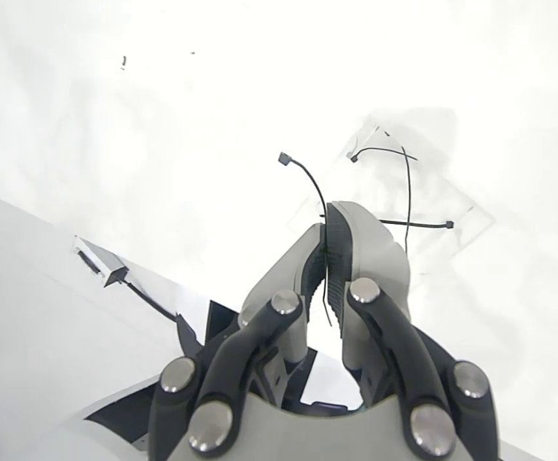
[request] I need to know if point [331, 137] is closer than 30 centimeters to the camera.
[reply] Yes.
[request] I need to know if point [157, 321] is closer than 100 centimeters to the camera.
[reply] No.
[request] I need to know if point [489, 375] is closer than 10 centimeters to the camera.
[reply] No.
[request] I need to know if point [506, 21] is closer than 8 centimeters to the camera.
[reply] No.
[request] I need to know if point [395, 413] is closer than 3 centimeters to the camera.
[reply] No.
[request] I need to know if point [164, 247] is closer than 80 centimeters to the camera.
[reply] Yes.
